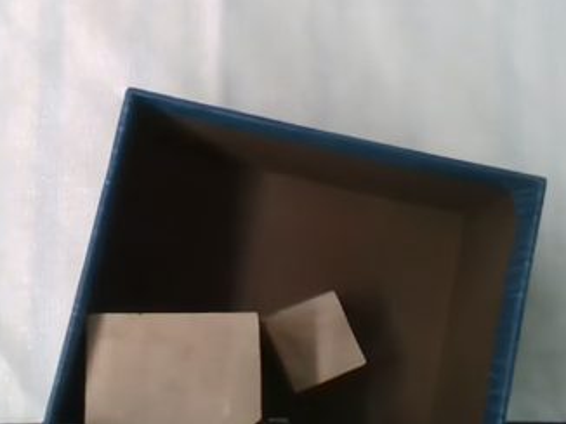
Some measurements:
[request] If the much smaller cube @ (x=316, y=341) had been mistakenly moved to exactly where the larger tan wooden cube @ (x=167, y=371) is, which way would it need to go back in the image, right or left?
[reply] Right
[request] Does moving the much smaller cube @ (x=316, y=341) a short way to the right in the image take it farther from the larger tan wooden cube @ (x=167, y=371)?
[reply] Yes
